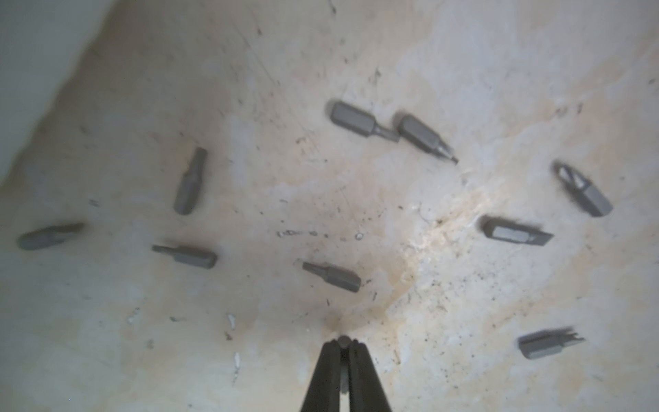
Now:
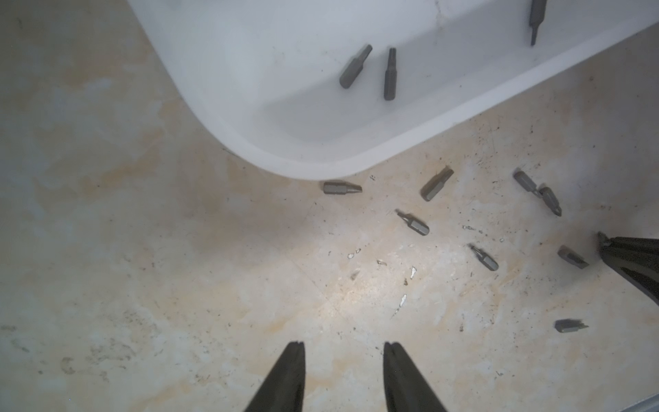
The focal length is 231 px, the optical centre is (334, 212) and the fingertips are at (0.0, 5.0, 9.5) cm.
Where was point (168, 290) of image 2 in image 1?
out of view
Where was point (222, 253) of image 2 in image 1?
out of view
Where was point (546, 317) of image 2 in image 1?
[496, 336]
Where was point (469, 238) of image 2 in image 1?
[296, 249]
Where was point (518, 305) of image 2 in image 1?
[434, 329]
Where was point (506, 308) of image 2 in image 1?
[413, 338]
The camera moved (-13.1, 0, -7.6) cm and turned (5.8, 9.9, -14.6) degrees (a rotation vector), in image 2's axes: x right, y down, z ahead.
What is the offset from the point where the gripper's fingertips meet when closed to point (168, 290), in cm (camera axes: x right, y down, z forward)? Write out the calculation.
Same point in image 1: out of view, so can't triangulate
Depth by eye ≈ 15.1 cm
Right of the camera ≈ -10.9 cm
Down from the camera ≈ 4.7 cm
Offset = (right, down, depth) - fingertips = (-10.9, 4.7, 15.1) - (0.0, 5.0, 9.5) = (-10.9, -0.3, 5.6) cm
Would the fingertips close on that exact spot? no
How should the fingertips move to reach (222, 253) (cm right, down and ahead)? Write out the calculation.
Same point in image 1: out of view, so can't triangulate
Depth by eye ≈ 15.0 cm
Right of the camera ≈ -7.3 cm
Down from the camera ≈ 2.5 cm
Offset = (right, down, depth) - fingertips = (-7.3, 2.5, 15.0) - (0.0, 5.0, 9.5) = (-7.3, -2.5, 5.5) cm
Would the fingertips close on that exact spot? no
